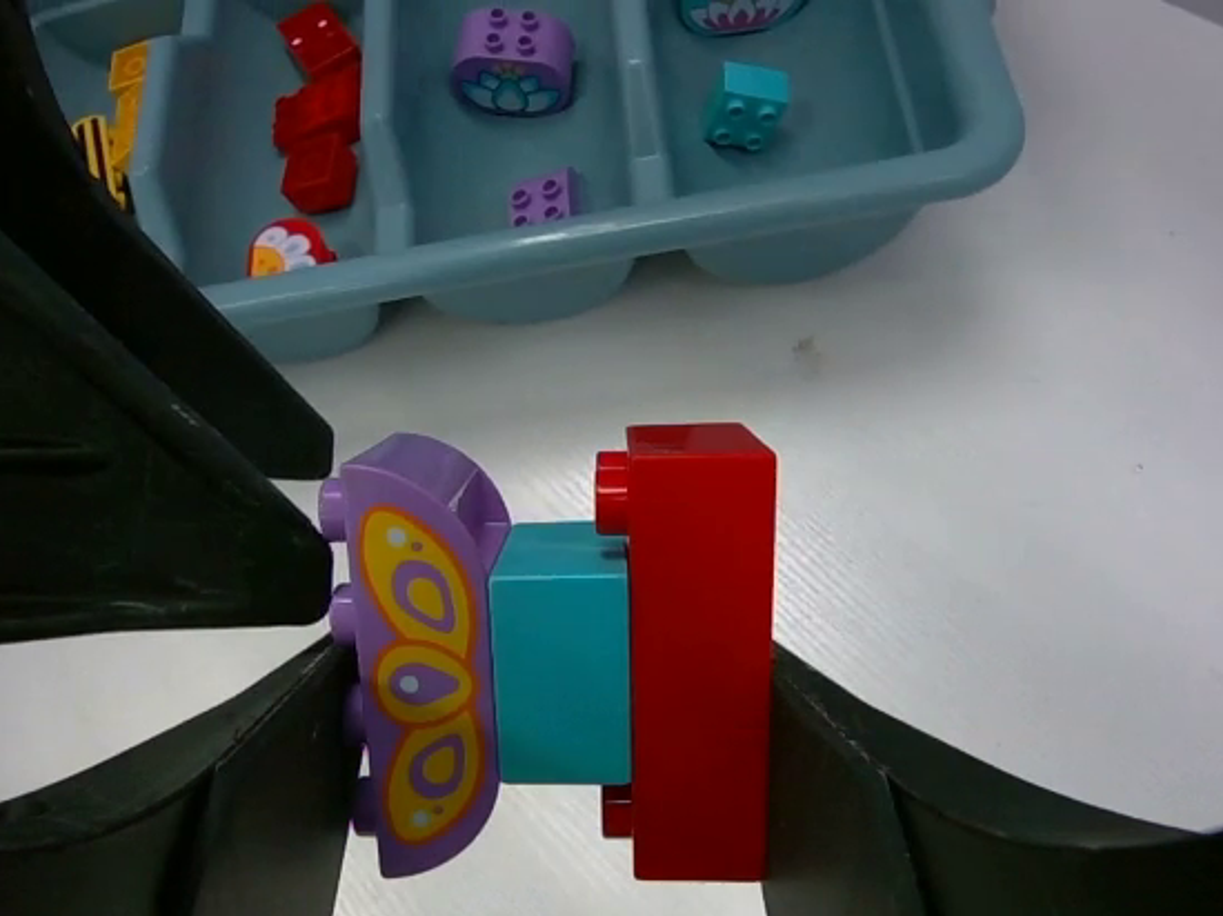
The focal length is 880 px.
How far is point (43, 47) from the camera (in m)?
0.523
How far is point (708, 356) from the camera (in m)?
0.407
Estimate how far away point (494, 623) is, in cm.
12.0
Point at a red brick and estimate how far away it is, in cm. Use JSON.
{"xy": [701, 648], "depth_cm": 12.0}
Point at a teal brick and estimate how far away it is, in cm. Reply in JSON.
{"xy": [743, 105], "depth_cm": 40.7}
